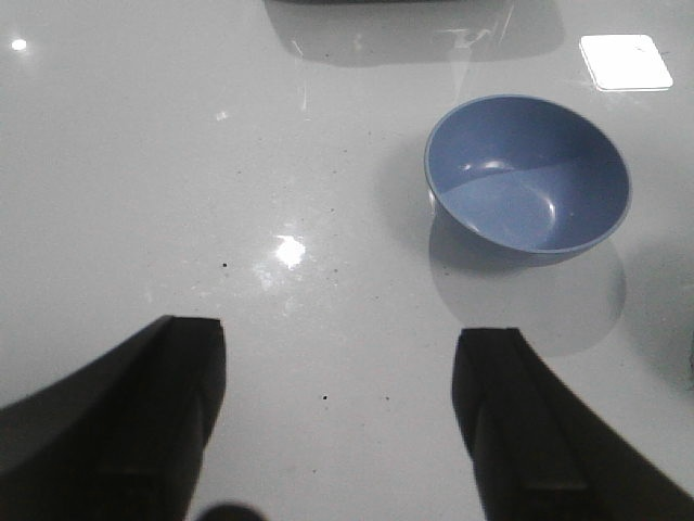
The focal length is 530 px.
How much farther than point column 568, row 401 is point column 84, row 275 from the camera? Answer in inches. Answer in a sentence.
Relative to the camera, point column 84, row 275 is deeper than point column 568, row 401 by 11.0 inches.
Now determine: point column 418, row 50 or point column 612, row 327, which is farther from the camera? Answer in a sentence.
From the camera's viewpoint, the farther of point column 418, row 50 and point column 612, row 327 is point column 418, row 50.
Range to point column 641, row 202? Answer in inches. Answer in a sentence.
Along the camera's viewing axis, point column 641, row 202 is 16.1 inches out.
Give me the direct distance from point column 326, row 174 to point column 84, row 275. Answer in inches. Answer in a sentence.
Measured in 3D, the distance from point column 326, row 174 to point column 84, row 275 is 7.4 inches.
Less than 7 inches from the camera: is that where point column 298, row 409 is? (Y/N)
N
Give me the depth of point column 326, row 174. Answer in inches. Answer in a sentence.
The camera sees point column 326, row 174 at a depth of 16.4 inches.
